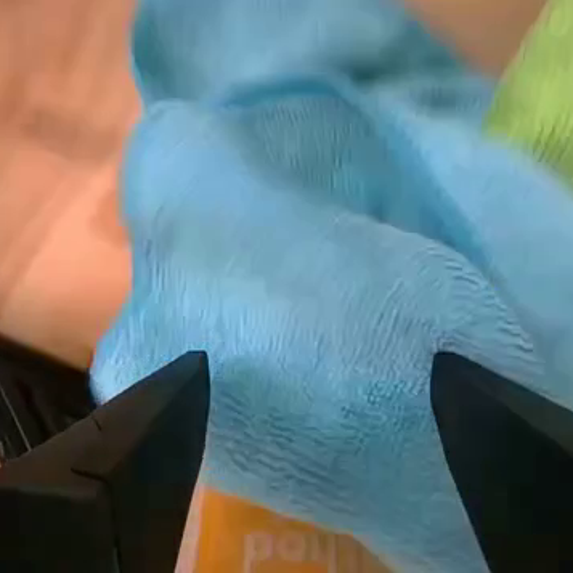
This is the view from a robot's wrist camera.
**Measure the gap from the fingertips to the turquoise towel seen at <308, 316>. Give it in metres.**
0.014m.

